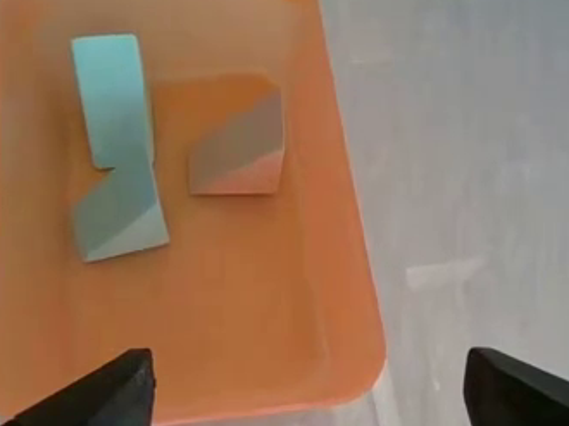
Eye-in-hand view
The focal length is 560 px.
Question: Does reaching the light-blue block @ (112, 92) mean moving the hand left or right?
Answer: left

Question: Can you confirm the orange tray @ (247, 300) lies to the right of the end effector?
Answer: No.

Question: To grab the tan-and-orange block @ (237, 161), do I steer left or right?
Answer: left

Question: How far away along the pointing direction is the tan-and-orange block @ (237, 161) from the gripper fingertips (millimeters)? Just the number.
Answer: 154

